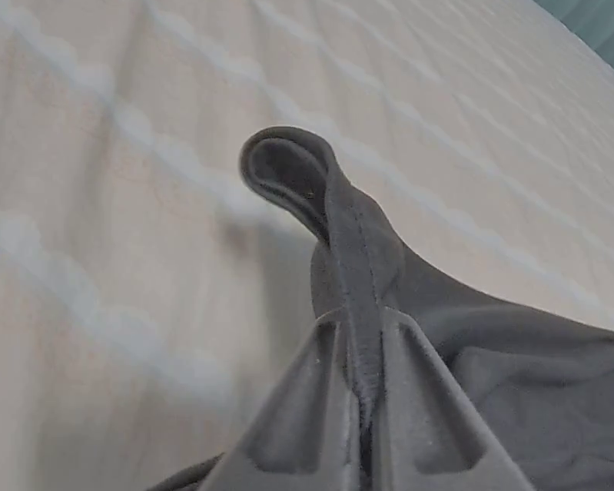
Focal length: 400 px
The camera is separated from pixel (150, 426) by 13.4 centimeters.
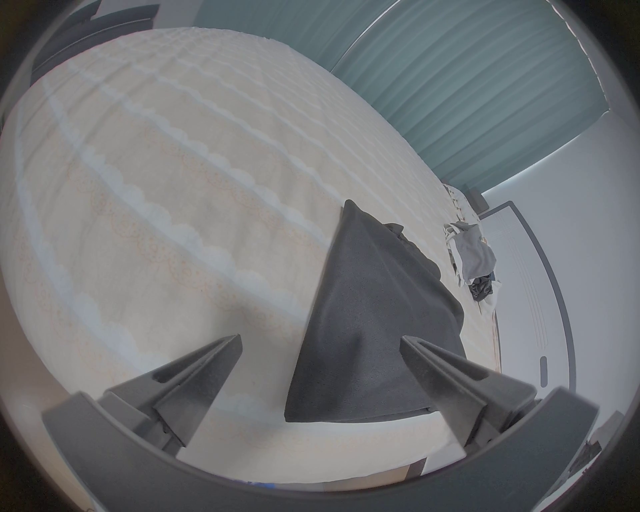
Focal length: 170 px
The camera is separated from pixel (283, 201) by 16.2 centimeters.
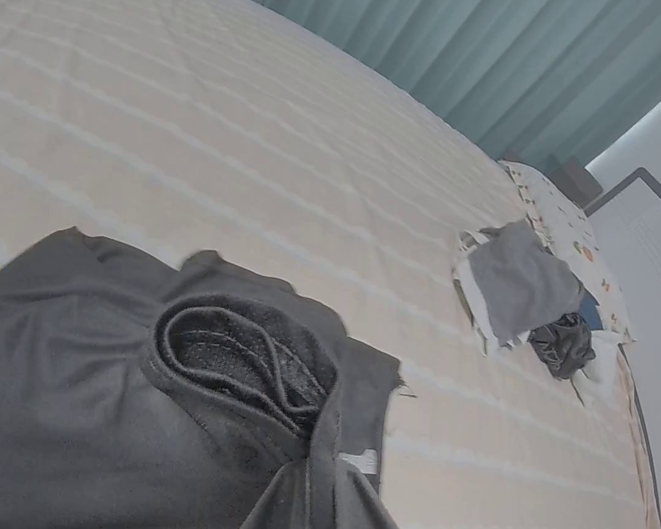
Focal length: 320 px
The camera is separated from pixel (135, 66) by 39.0 centimeters.
